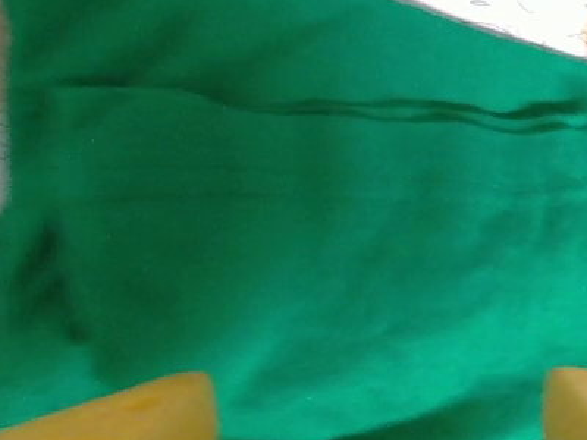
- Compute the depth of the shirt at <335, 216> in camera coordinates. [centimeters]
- about 14.9 centimeters
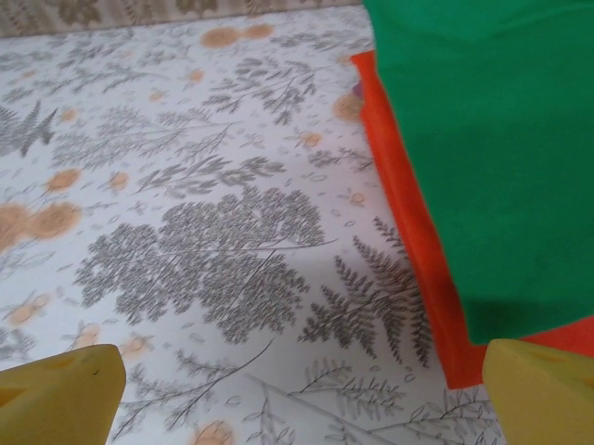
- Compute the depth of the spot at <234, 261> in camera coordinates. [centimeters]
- about 22.1 centimeters
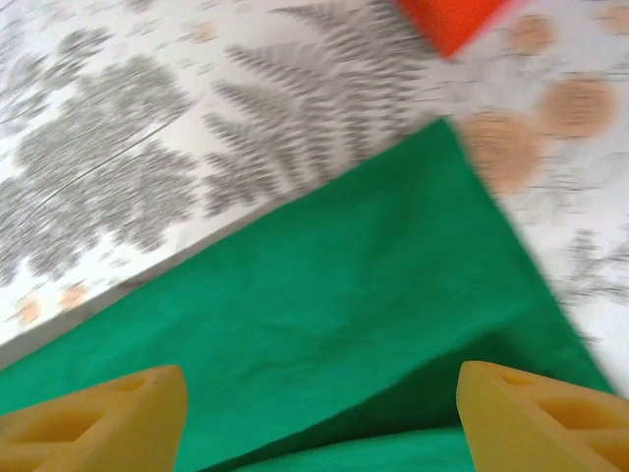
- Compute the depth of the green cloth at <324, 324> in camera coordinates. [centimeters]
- about 17.6 centimeters
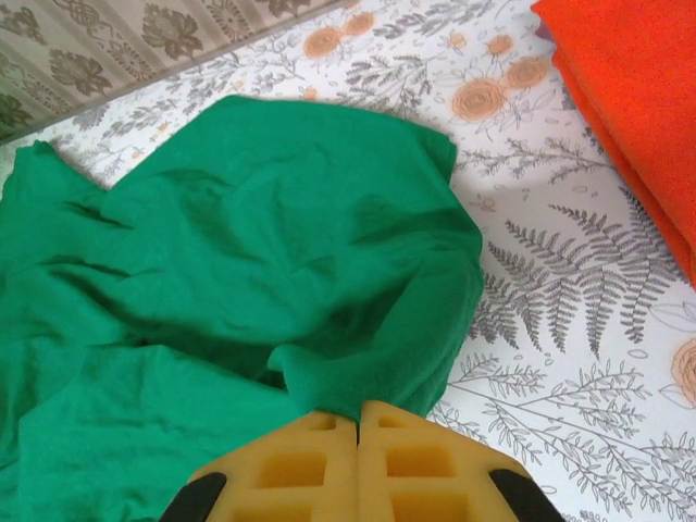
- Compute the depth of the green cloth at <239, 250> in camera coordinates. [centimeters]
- about 34.5 centimeters
